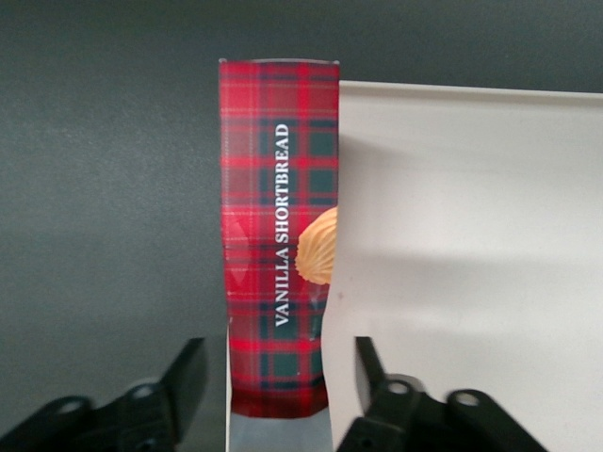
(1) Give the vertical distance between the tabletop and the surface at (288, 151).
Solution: about 4.3 inches
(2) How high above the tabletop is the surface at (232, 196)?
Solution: about 4.3 inches
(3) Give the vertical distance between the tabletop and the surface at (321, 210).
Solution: about 4.3 inches
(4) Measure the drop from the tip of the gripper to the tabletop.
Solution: about 2.7 inches
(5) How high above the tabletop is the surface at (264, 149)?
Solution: about 4.3 inches
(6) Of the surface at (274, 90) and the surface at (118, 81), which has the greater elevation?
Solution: the surface at (274, 90)
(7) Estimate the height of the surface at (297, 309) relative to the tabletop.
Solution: about 4.3 inches
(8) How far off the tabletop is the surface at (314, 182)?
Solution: about 4.3 inches
